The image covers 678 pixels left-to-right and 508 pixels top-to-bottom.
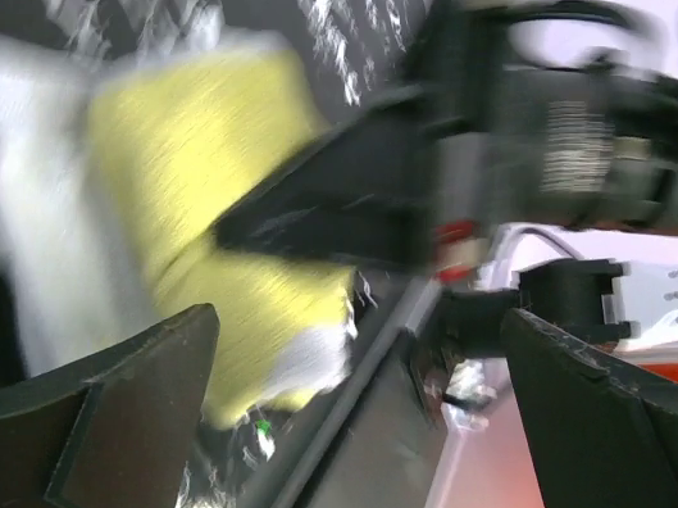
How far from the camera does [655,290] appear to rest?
35.0 centimetres

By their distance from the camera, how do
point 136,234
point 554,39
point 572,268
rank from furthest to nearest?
point 554,39 → point 572,268 → point 136,234

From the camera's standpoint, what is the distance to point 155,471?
110mm

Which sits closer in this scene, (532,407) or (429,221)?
(532,407)

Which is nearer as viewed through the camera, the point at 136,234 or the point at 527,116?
the point at 527,116

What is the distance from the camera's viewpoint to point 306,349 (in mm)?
175

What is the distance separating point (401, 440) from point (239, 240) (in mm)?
241

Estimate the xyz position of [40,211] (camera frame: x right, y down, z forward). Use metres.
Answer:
(-0.104, -0.015, 0.178)

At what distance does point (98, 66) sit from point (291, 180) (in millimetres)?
101

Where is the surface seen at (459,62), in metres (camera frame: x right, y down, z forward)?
(0.038, -0.060, 0.154)

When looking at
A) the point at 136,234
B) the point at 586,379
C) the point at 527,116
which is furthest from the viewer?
the point at 136,234

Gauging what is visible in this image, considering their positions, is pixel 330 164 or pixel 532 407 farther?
pixel 330 164

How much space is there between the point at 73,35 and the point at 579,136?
0.634 feet

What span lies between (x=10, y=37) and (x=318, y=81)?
202mm

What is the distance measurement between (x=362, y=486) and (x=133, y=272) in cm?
19.8

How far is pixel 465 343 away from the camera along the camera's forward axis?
433mm

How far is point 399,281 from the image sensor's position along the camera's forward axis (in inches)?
15.80

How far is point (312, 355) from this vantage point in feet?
0.58

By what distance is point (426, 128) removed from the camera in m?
0.16

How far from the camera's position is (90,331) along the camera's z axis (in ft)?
0.61

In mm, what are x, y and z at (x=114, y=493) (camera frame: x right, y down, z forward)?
(-41, 44, 93)

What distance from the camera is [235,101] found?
0.604ft

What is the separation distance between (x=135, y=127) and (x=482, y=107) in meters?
0.12
